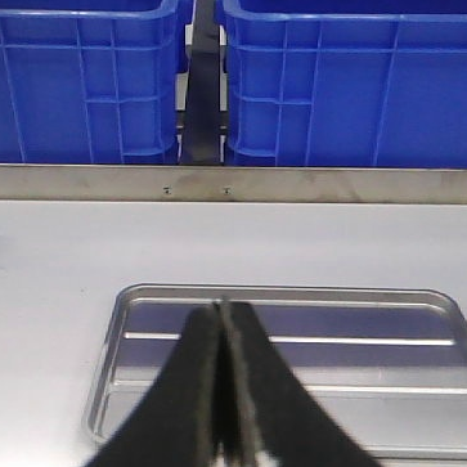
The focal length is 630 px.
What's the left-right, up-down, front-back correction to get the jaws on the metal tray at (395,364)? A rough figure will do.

right: 4 in, down: 7 in, forward: 9 in

